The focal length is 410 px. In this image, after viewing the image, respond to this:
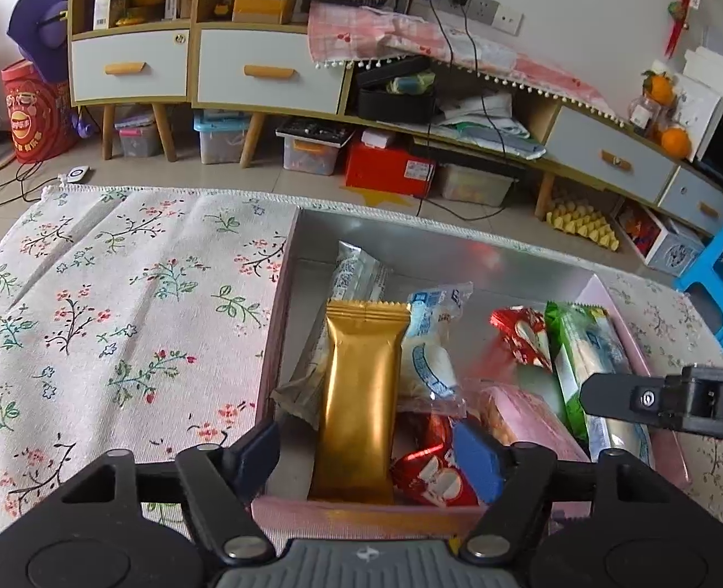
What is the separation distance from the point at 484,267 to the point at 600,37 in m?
1.22

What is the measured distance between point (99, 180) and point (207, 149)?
1.026ft

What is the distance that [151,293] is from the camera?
24.7cm

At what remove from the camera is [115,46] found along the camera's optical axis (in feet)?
2.49

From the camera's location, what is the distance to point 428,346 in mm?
209

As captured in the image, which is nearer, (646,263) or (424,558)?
(424,558)

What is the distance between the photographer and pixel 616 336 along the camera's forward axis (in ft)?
0.82

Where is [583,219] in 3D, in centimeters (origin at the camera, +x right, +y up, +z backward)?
(72.1, 25.8, -119.3)

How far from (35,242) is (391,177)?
2.965 feet

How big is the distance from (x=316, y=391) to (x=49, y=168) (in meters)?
1.26

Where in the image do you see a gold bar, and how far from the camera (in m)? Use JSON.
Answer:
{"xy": [362, 397], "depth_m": 0.181}

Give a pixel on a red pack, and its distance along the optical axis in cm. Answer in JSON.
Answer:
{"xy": [520, 333], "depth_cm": 23.6}

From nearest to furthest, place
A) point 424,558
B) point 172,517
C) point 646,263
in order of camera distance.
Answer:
point 424,558 → point 172,517 → point 646,263

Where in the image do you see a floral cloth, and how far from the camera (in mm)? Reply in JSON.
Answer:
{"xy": [93, 314], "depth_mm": 227}

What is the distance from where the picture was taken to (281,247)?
12.08 inches

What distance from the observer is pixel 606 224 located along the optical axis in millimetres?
1237

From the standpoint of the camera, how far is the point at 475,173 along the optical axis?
3.478 ft

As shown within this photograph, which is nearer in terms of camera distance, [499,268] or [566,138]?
[499,268]

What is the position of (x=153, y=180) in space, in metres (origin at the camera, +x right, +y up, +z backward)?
(-0.543, 0.308, -0.956)

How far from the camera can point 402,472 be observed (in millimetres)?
172
